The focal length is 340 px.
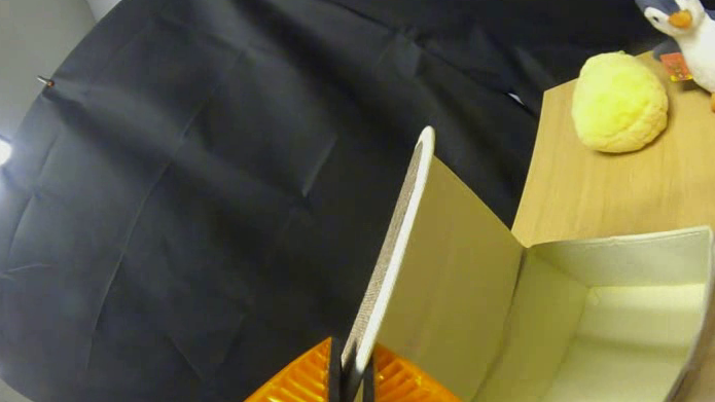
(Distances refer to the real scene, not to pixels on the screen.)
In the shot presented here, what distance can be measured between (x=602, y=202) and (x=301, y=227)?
0.675 metres

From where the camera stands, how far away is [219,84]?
82.4 cm

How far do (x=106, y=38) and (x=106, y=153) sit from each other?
1.534ft

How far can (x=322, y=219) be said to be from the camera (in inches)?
33.91

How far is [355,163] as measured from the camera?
89.1 cm

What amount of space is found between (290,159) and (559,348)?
2.470 ft

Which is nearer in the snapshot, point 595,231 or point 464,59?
point 595,231

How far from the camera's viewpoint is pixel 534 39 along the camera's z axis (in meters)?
0.680

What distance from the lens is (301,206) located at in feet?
2.794

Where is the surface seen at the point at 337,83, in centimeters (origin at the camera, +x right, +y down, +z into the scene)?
(-5.3, -37.5, 88.8)

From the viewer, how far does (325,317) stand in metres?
0.841

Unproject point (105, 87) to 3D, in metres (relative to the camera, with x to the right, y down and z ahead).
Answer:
(-0.741, -0.387, 0.738)

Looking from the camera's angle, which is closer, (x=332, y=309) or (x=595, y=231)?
(x=595, y=231)

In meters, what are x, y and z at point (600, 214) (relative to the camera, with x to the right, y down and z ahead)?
(0.373, 0.023, 0.422)

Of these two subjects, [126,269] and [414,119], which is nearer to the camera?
[126,269]

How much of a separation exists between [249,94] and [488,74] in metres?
0.669

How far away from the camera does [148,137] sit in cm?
76.9

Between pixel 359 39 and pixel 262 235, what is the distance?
0.671 metres

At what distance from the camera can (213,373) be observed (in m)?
0.750

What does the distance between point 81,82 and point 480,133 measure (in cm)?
123.6

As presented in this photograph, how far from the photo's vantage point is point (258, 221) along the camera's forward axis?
32.42 inches
